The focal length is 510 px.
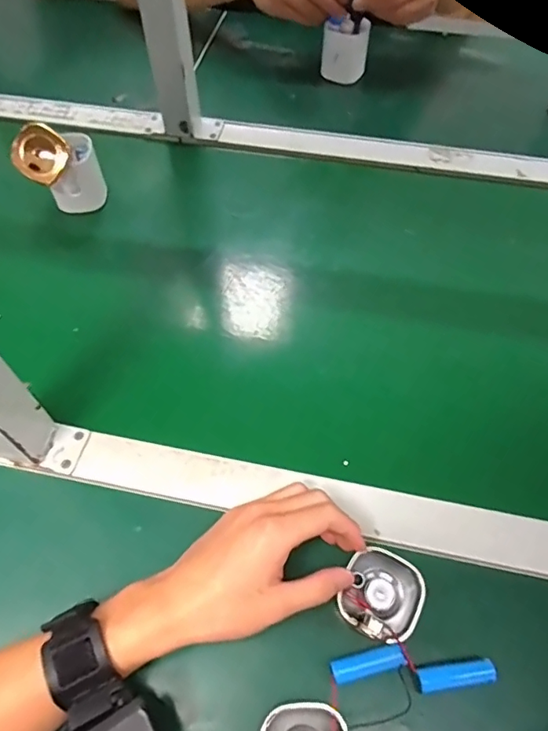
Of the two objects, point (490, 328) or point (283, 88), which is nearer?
point (490, 328)

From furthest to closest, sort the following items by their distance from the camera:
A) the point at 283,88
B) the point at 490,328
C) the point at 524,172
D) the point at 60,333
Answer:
the point at 283,88 → the point at 524,172 → the point at 490,328 → the point at 60,333

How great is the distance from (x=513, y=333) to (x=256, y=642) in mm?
400

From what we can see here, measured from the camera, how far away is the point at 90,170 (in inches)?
21.74

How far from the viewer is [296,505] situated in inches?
13.52

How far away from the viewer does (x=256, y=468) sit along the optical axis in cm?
41.0

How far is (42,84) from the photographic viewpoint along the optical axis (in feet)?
3.206

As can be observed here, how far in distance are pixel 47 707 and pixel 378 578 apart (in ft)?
0.719

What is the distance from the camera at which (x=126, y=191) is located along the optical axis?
0.611 m

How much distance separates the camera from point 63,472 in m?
0.407

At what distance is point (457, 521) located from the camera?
1.282ft

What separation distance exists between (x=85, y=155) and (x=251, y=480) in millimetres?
391

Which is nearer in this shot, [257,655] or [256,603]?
[256,603]

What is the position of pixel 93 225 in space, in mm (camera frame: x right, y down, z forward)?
(-209, -162, 589)

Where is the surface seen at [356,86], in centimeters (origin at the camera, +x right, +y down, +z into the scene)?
(11.7, -39.7, 72.6)

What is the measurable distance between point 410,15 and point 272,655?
72.3 centimetres

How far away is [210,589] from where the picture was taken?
12.33 inches

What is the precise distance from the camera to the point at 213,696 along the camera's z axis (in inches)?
13.25

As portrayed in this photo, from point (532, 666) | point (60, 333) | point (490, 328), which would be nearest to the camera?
point (532, 666)

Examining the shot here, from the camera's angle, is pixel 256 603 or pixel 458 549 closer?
pixel 256 603

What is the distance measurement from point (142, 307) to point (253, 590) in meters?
0.311

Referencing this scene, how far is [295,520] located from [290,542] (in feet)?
0.045

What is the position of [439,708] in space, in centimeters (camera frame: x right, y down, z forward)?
(10.5, 21.8, 32.4)
